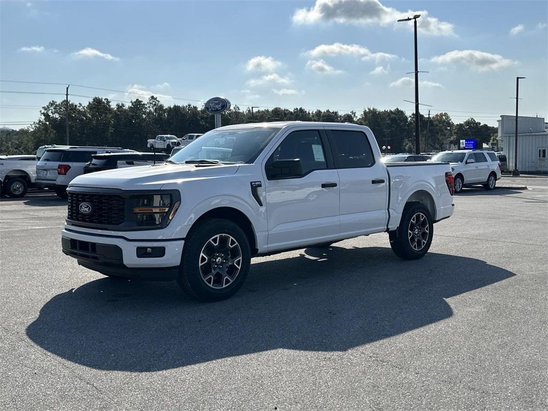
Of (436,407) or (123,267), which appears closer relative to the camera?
(436,407)

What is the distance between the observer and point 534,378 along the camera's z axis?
162 inches

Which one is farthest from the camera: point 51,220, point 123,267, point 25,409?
point 51,220

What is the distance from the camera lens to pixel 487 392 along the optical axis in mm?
3873

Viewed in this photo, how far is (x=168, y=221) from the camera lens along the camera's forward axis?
5.80 meters

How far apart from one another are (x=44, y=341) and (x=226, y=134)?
11.8 feet

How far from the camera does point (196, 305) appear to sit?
607 centimetres

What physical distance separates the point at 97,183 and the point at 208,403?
323cm

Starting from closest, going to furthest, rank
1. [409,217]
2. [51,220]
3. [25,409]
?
[25,409]
[409,217]
[51,220]

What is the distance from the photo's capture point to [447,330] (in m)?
5.24

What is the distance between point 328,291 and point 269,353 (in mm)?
2192

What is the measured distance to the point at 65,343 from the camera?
4.86 metres

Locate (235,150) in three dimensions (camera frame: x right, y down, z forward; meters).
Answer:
(-0.47, -0.69, 7.02)

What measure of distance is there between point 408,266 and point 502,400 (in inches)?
179

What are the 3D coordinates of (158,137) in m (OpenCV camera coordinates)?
(-12.02, -7.02, 58.88)

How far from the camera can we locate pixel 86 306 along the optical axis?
6031mm

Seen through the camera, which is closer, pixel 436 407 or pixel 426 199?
pixel 436 407

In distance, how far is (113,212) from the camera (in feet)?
19.5

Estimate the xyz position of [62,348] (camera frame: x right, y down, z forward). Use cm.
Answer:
(-176, 119, 473)

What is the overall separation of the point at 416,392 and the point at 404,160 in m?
21.6

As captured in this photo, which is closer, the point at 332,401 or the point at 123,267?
the point at 332,401

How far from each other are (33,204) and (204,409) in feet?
57.0

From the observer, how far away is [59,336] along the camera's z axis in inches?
198
